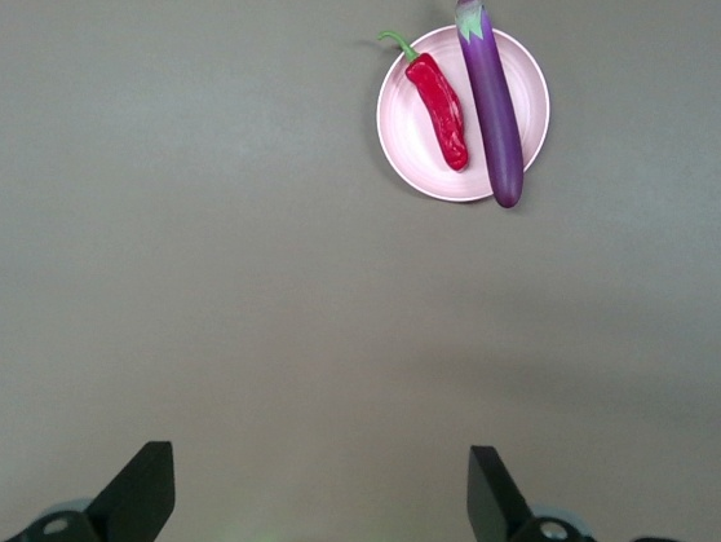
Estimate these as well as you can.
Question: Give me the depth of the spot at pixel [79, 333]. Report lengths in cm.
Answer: 67.7

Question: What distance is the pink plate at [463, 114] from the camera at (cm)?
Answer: 59.5

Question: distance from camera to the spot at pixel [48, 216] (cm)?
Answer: 65.7

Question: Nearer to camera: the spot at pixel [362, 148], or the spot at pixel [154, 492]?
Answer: spot at pixel [154, 492]

